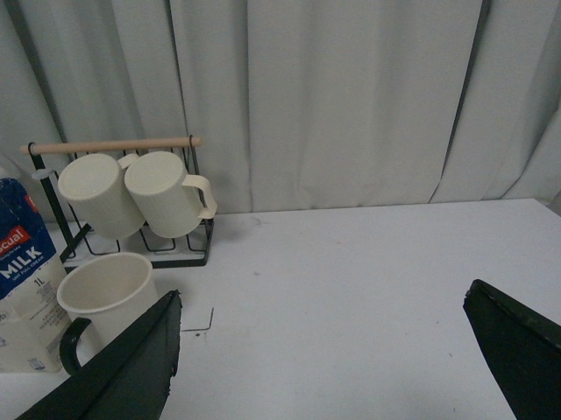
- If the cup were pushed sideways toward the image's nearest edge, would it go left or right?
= left
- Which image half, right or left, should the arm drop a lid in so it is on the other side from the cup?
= right
